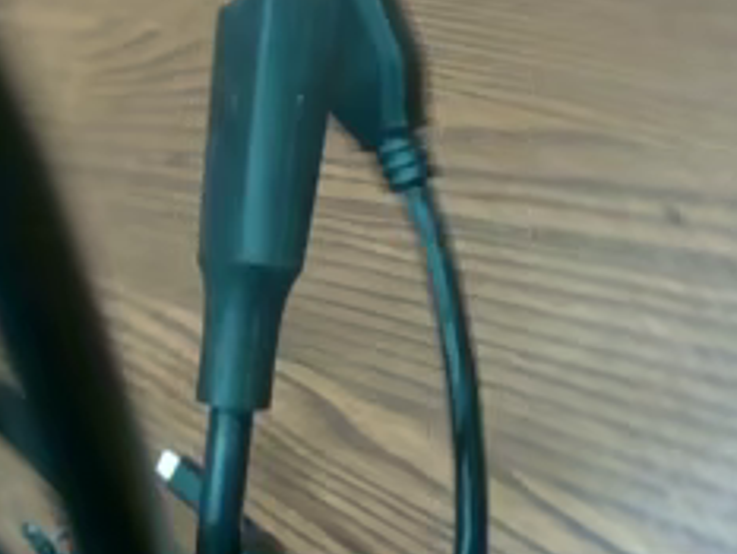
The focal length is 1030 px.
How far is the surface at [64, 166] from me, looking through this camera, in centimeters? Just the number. 45.9
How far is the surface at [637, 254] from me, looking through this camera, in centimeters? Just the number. 34.2
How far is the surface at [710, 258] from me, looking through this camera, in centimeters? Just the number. 33.4
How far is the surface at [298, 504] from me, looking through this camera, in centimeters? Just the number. 34.0
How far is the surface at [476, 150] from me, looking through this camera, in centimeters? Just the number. 38.3
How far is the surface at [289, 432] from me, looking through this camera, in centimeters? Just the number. 35.4
